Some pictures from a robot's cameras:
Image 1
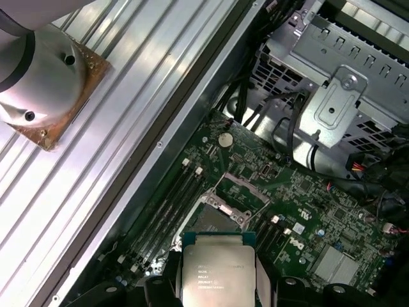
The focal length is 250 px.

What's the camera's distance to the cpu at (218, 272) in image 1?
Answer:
14 cm
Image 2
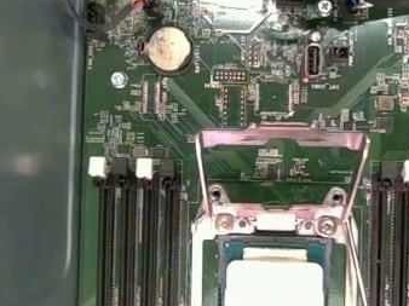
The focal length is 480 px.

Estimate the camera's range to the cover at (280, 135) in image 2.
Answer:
22 cm
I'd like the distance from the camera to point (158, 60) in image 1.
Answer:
38 cm
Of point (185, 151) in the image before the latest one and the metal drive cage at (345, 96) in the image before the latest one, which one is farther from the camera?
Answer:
point (185, 151) in the image before the latest one
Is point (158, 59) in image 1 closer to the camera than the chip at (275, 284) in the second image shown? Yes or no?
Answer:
no
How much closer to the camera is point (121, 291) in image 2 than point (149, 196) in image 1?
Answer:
11 cm
